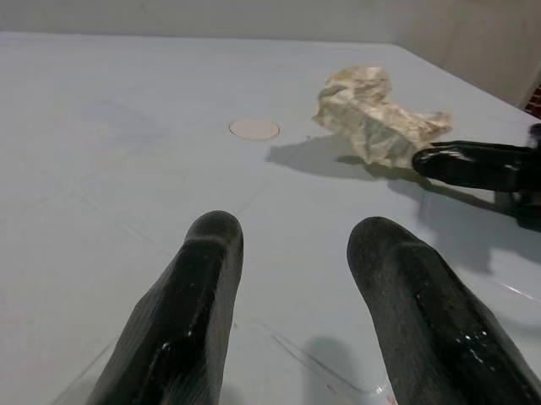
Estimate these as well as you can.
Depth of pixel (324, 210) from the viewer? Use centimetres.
~23.7 centimetres

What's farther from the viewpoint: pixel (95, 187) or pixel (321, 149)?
pixel (321, 149)

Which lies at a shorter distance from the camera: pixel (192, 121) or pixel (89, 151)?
pixel (89, 151)

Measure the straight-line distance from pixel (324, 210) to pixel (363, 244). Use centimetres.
~14.1 centimetres

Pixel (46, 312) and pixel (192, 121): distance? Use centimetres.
~22.5 centimetres

